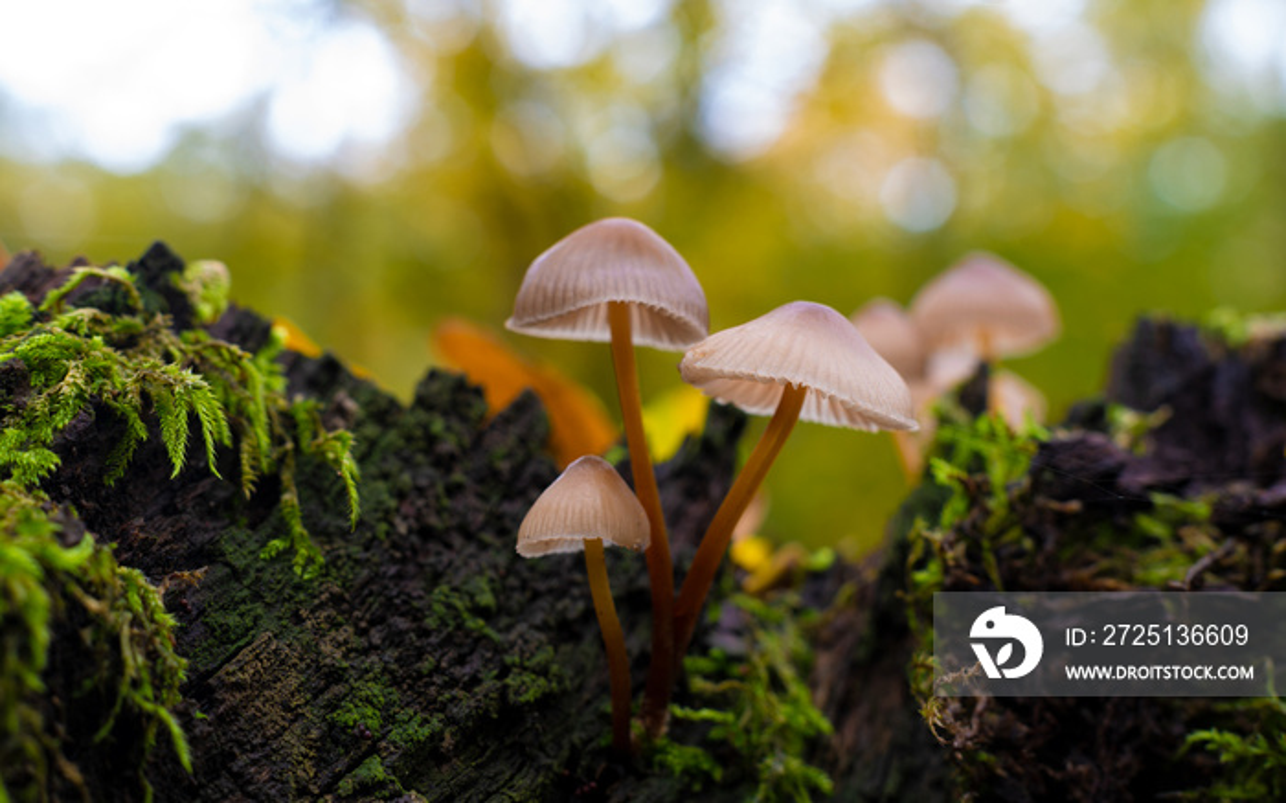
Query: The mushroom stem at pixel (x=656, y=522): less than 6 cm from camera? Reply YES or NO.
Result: NO.
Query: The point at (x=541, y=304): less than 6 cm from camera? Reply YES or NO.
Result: NO.
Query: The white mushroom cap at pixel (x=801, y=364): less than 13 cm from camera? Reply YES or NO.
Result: YES.
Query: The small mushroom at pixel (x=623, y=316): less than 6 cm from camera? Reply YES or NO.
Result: NO.
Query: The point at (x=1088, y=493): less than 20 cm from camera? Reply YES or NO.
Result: YES.
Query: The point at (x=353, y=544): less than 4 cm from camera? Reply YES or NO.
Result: NO.
